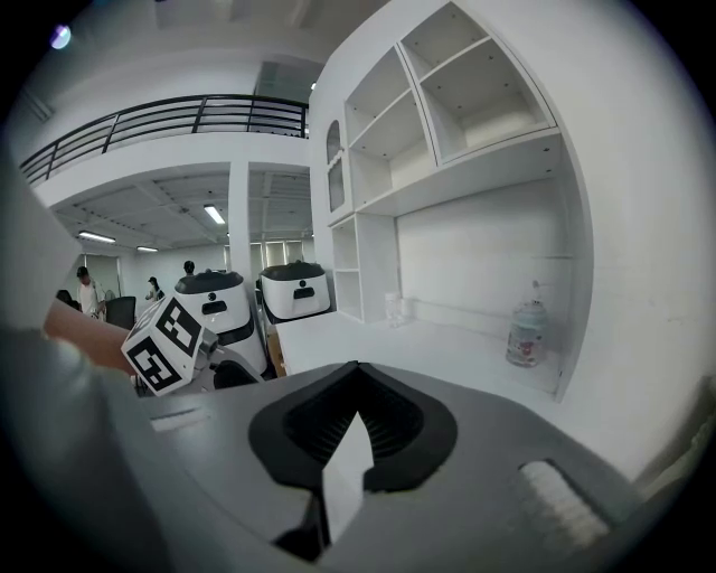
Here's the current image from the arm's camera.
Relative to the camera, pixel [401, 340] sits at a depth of 57 centimetres.
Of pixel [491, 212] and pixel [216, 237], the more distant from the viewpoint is pixel [216, 237].
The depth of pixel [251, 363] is 106 centimetres.
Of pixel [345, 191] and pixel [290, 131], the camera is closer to pixel [345, 191].
